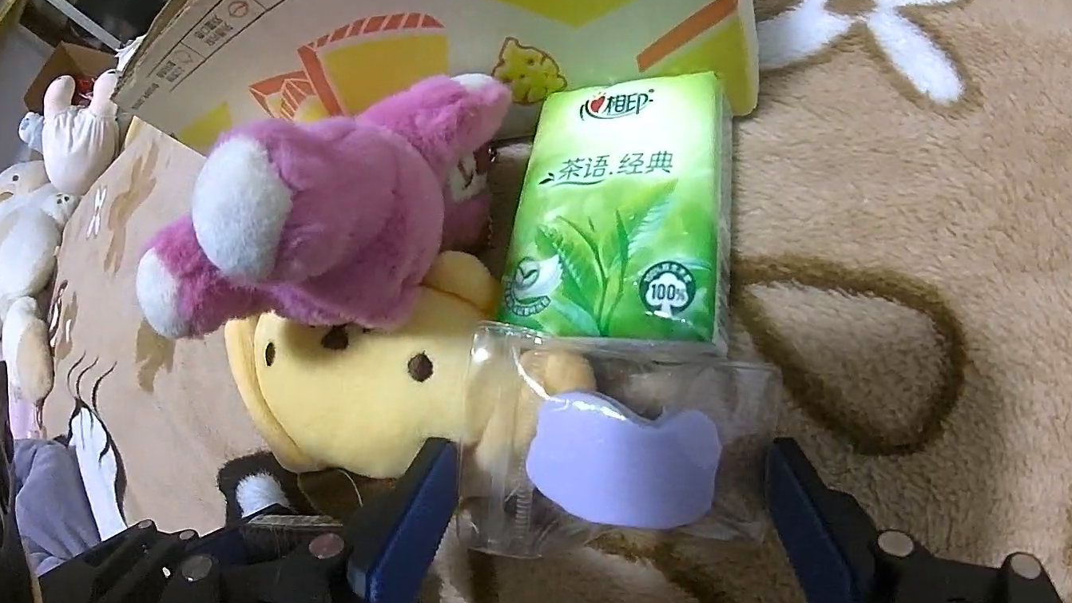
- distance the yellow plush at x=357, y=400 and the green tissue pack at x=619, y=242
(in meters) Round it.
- Around 0.07 m, point to point.
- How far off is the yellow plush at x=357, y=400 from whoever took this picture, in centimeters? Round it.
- It's about 11 cm away.
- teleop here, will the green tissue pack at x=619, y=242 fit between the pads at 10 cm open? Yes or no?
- Yes.
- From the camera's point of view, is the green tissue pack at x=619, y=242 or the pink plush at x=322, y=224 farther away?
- The green tissue pack, by depth.
